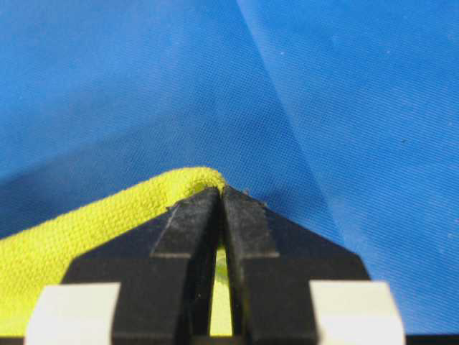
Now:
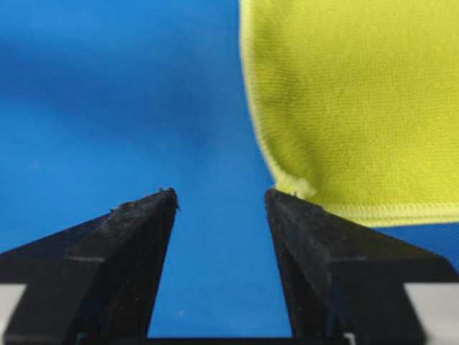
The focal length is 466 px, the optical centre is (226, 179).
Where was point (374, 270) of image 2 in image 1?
on the gripper
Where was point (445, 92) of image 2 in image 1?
out of view
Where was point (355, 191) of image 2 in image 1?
out of view
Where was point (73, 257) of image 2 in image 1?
on the gripper
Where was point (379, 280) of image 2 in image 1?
on the gripper
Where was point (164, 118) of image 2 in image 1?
out of view
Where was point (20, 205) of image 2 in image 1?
out of view
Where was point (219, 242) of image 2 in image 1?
out of view
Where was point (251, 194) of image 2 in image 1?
out of view
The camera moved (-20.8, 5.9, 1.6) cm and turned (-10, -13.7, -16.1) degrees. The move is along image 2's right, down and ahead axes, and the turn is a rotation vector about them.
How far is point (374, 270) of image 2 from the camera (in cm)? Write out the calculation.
Match in image 1: it moves with the camera, so can't triangulate
Depth by eye: about 8.3 cm
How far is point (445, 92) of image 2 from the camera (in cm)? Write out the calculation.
Match in image 1: out of view, so can't triangulate
Depth by eye: about 22.7 cm
